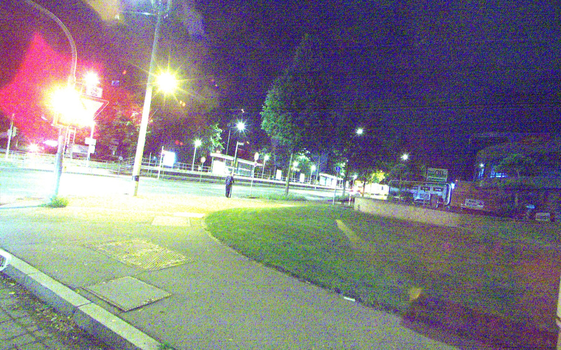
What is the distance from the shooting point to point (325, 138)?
24.1m

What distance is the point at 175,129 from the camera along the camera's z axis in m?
62.7

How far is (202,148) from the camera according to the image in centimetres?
5713

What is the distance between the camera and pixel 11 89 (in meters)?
40.1

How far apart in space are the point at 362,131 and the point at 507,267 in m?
33.1

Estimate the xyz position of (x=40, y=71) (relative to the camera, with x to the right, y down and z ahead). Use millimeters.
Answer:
(-35916, -15938, 42909)

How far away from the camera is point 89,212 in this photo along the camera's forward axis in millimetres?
8053

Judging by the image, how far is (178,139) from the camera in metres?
63.3

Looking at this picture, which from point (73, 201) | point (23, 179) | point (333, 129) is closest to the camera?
point (73, 201)

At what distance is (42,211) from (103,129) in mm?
47901

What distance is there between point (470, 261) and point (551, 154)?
52.0 m

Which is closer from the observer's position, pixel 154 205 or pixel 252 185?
pixel 154 205

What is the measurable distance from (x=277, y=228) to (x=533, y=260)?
499 cm

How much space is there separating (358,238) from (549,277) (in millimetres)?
3090

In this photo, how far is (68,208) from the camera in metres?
8.31

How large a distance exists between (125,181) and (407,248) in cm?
2135

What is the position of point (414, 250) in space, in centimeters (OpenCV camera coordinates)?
(250, 123, 543)

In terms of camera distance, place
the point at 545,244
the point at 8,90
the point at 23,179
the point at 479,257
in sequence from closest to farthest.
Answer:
the point at 479,257 < the point at 545,244 < the point at 23,179 < the point at 8,90

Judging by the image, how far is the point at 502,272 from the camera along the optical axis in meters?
4.74

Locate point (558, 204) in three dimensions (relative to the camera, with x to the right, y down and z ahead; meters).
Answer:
(47.69, 3.63, 49.70)

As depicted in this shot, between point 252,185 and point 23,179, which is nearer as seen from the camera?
point 23,179

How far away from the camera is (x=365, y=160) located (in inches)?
1479

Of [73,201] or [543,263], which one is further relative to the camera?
[73,201]
